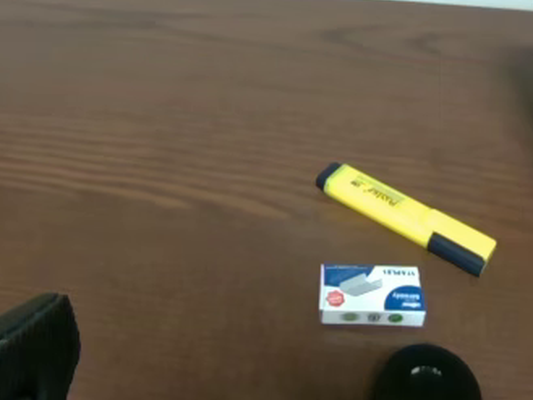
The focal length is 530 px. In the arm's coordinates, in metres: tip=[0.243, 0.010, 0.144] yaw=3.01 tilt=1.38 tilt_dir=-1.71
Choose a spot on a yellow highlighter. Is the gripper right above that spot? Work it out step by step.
Yellow highlighter: pixel (449, 237)
Going straight down, the gripper lands: below the picture
Gap right in the picture ≈ 0.084 m
Gap up in the picture ≈ 0.151 m
Picture right, in the arm's axes = (cos(yaw), sin(yaw)) = (cos(3.01), sin(3.01)) = (-0.991, 0.131)
Picture up, in the arm's axes = (-sin(yaw), cos(yaw)) = (-0.131, -0.991)
Move = gap right * picture right + gap up * picture up = 0.084 * (-0.991, 0.131) + 0.151 * (-0.131, -0.991) = (-0.103, -0.139) m
Goal = tip + move = (0.243, 0.010) + (-0.103, -0.139) = (0.140, -0.129) m
Length of the move = sqrt((-0.103)^2 + (-0.139)^2) = 0.173 m
Lined up (within 0.02 m)? 0.173 >= 0.02, so no
